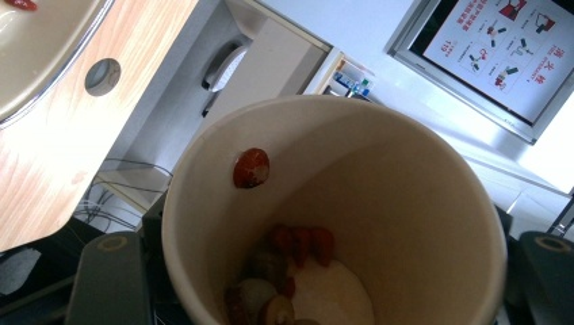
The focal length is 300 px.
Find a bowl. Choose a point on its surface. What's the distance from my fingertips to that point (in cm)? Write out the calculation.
Where the fingertips would meet: at (309, 179), depth ≈ 11.2 cm
Bowl: at (370, 179), depth ≈ 10.7 cm
Forward = object depth - fingertip depth = 10.7 - 11.2 = -0.5 cm
Right of the fingertips ≈ 2.2 cm
Down from the fingertips ≈ 0.0 cm
Total distance = sqrt(forward^2 + right^2 + down^2) = sqrt((-0.5)^2 + 2.2^2 + 0.0^2) = 2.3 cm
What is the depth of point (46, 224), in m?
0.403
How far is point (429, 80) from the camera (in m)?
1.349
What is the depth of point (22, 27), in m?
0.132
